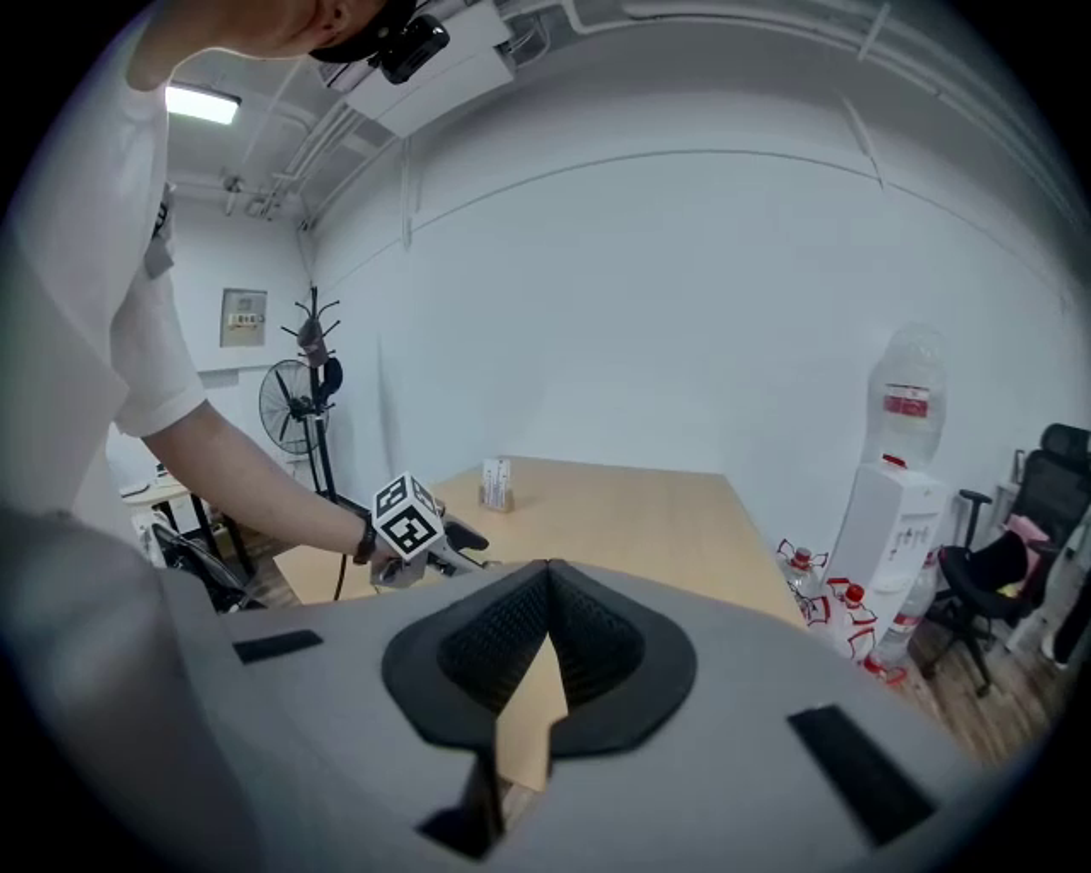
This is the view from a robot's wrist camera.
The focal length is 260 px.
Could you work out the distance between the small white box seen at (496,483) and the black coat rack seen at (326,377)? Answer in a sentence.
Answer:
The Euclidean distance from the small white box seen at (496,483) to the black coat rack seen at (326,377) measures 138.1 centimetres.
